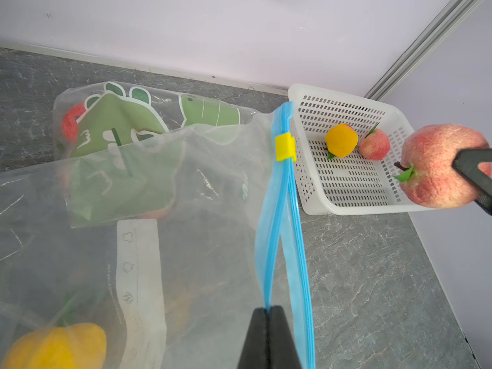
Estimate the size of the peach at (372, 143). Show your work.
Real size ≈ 6.7 cm
Edges: (365, 135), (384, 156)
Apparent size = √((384 - 365)² + (156 - 135)²) = 28 px
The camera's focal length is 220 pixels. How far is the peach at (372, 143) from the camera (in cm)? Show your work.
Distance = focal length × real size / apparent size = 220 × 6.7 / 28 = 52.6 cm
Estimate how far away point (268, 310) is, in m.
0.091
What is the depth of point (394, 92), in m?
0.667
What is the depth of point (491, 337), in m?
0.491
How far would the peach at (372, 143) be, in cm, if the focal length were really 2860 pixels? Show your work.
Distance = focal length × real size / apparent size = 2860 × 6.7 / 28 = 684.4 cm
